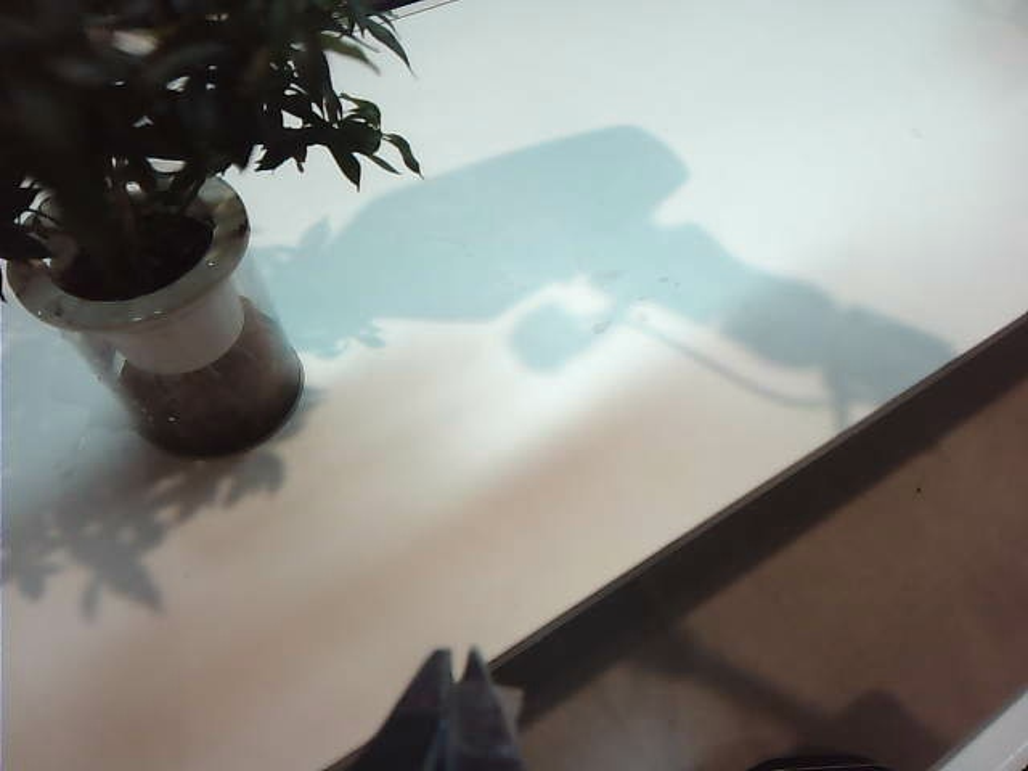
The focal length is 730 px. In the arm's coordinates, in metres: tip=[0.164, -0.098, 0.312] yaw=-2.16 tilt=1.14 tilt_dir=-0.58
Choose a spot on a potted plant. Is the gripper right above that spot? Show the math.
Potted plant: at (134, 100)
Where the gripper would land: below the picture
Error right in the picture ≈ -0.150 m
Error up in the picture ≈ 0.234 m
Picture right, in the arm's axes = (cos(yaw), sin(yaw)) = (cos(-2.16), sin(-2.16)) = (-0.556, -0.831)
Picture up, in the arm's axes = (-sin(yaw), cos(yaw)) = (0.831, -0.556)
Move = error right * picture right + error up * picture up = -0.150 * (-0.556, -0.831) + 0.234 * (0.831, -0.556) = (0.278, -0.005) m
Goal = tip + move = (0.164, -0.098) + (0.278, -0.005) = (0.442, -0.103) m
Distance to move = sqrt(0.278^2 + (-0.005)^2) = 0.278 m
Lined up (within 0.02 m)? 0.278 >= 0.02, so no
